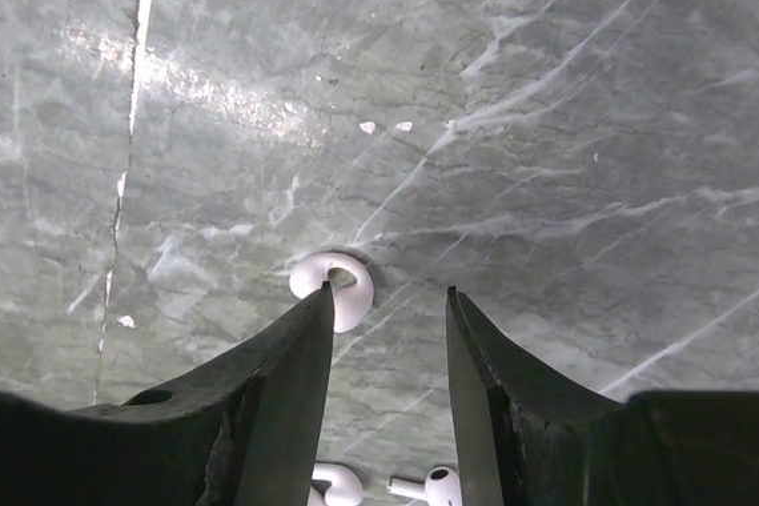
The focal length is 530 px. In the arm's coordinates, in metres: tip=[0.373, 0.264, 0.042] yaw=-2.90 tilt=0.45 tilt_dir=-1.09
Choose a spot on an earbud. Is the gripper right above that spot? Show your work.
Earbud: at (344, 494)
Spot straight below the gripper: (398, 260)
Error right in the image ~ -0.022 m
Error up in the image ~ -0.107 m
Image right, in the arm's axes = (cos(yaw), sin(yaw)) = (cos(-2.90), sin(-2.90)) = (-0.971, -0.239)
Image up, in the arm's axes = (-sin(yaw), cos(yaw)) = (0.239, -0.971)
Move = error right * image right + error up * image up = -0.022 * (-0.971, -0.239) + (-0.107) * (0.239, -0.971) = (-0.004, 0.109) m
Target = tip + move = (0.373, 0.264) + (-0.004, 0.109) = (0.369, 0.373) m
Distance to move = sqrt((-0.004)**2 + 0.109**2) = 0.109 m
Lined up (within 0.02 m)? 0.109 >= 0.02, so no
